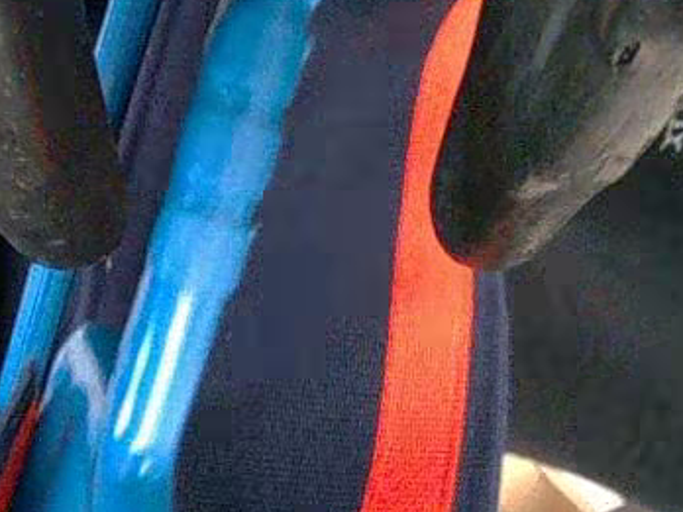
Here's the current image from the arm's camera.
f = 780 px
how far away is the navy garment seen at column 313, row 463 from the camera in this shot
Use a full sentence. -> Along the camera's viewing axis, the navy garment seen at column 313, row 463 is 10.8 cm out.
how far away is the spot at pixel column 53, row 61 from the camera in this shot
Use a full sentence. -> Along the camera's viewing axis, the spot at pixel column 53, row 61 is 6.5 cm out.
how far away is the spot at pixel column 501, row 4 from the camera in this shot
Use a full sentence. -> Along the camera's viewing axis, the spot at pixel column 501, row 4 is 7.8 cm out.
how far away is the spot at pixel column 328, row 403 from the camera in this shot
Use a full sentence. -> Along the camera's viewing axis, the spot at pixel column 328, row 403 is 11.4 cm out.
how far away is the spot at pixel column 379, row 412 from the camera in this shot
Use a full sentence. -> Along the camera's viewing axis, the spot at pixel column 379, row 412 is 11.4 cm out.
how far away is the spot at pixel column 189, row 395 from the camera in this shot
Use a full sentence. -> Along the camera's viewing axis, the spot at pixel column 189, row 395 is 9.5 cm out.
